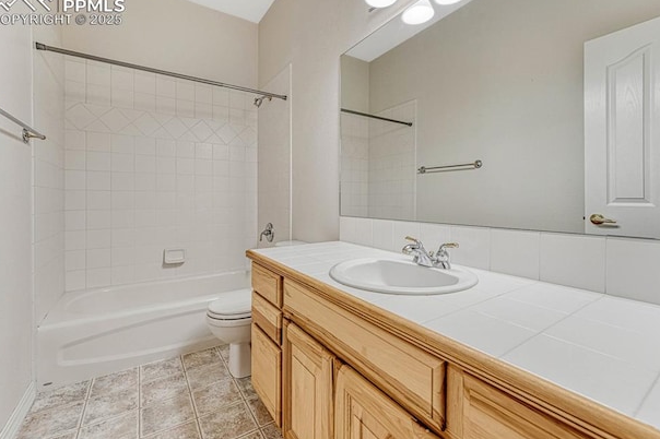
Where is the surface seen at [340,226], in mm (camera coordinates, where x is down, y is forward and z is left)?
(42, 1808, -64)

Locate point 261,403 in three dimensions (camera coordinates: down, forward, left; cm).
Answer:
(96, 160, 35)

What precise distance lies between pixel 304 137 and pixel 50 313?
1886mm

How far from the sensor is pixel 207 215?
2824 mm

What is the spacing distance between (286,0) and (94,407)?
2.87 meters

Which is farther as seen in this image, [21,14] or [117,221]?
[117,221]

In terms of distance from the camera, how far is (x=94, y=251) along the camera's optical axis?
2.36 metres

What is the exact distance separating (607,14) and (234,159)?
269 cm

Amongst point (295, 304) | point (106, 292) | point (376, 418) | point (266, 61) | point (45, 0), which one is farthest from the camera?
point (266, 61)

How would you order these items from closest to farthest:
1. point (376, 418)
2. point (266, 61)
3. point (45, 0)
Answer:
point (376, 418) < point (45, 0) < point (266, 61)

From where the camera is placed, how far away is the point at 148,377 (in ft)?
5.96

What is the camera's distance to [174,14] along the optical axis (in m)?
2.60

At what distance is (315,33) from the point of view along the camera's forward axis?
201 cm

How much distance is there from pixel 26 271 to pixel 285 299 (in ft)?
4.56

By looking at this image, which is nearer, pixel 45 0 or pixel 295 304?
pixel 295 304

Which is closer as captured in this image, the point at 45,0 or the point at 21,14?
the point at 21,14

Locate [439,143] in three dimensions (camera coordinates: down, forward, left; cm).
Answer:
(-32, 126, -46)

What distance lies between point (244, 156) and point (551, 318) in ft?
9.20

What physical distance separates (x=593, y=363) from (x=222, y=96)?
10.1 ft

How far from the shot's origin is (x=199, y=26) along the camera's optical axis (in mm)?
2717

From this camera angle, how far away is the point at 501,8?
105 cm

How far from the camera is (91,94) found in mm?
2349

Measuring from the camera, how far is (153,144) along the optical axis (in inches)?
102
